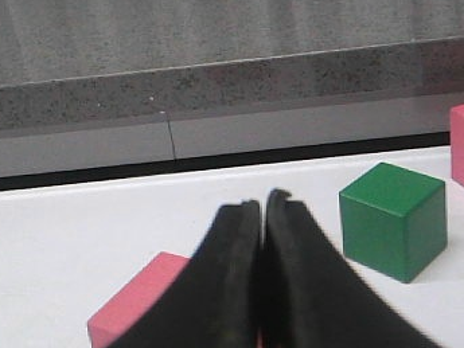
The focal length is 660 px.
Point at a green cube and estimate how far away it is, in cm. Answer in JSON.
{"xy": [392, 206], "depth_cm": 40.0}
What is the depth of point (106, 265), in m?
0.47
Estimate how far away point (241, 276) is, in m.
0.09
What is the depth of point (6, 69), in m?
0.59
